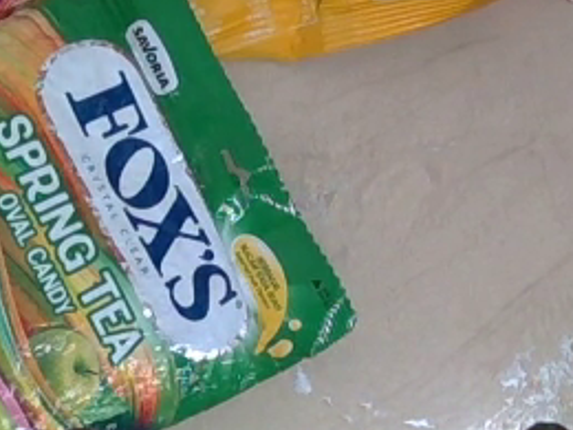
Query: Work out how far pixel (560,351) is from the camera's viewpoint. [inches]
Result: 12.7 inches
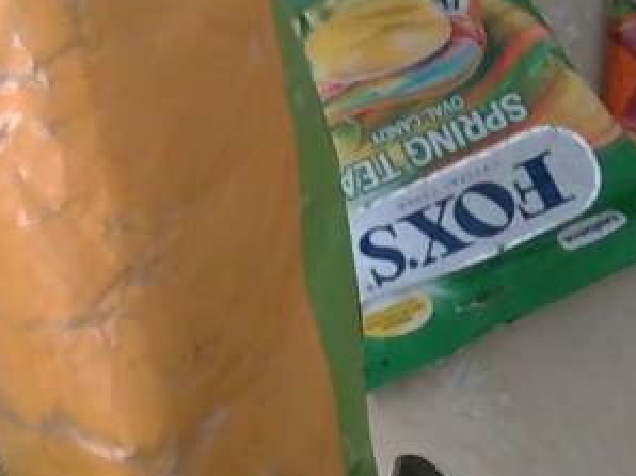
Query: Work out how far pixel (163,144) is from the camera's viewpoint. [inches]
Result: 2.4 inches
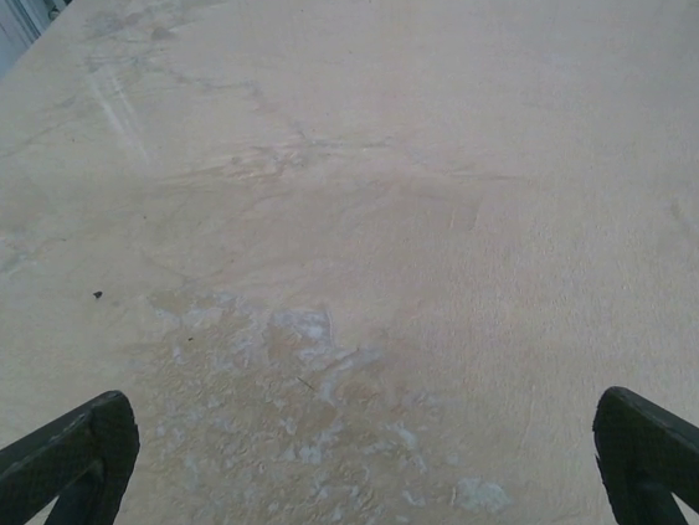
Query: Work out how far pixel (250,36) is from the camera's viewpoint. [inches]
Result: 12.3 inches
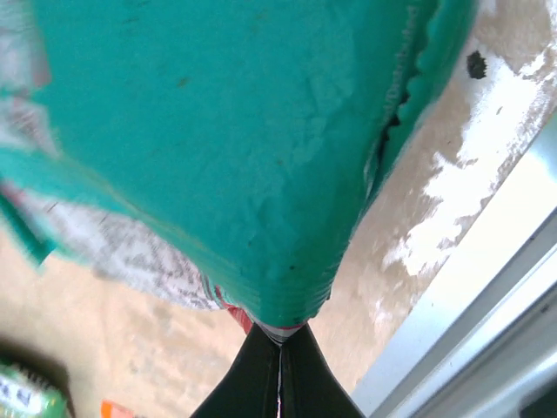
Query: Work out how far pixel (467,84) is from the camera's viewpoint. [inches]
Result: 3.2 inches
